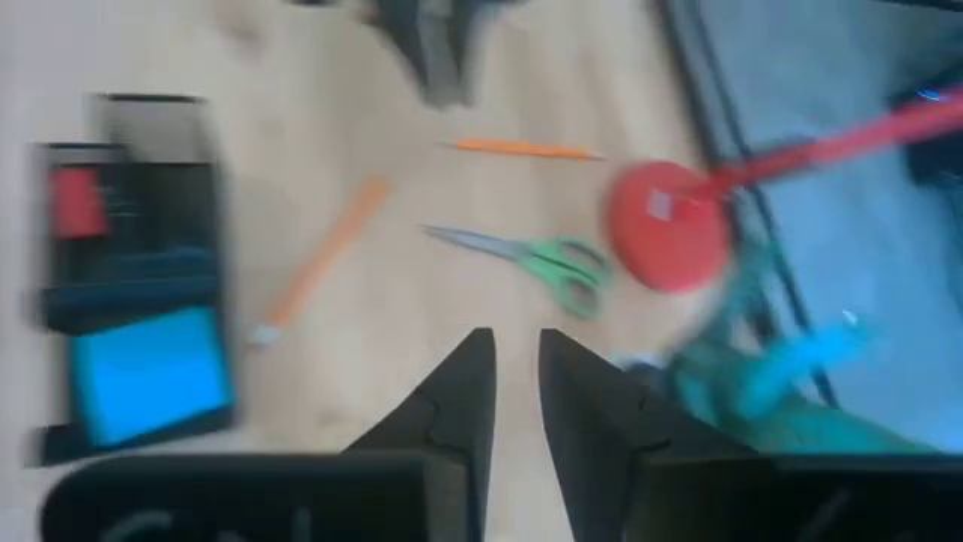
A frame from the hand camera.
1. To grab the scissors at (569, 265), do I steer left or right?
right
2. Where's the orange pencil at (369, 197) relative to the claw, left or right?
left
3. How far ahead of your fingertips is the orange pencil at (369, 197), counting only the way the gripper faces?
331mm
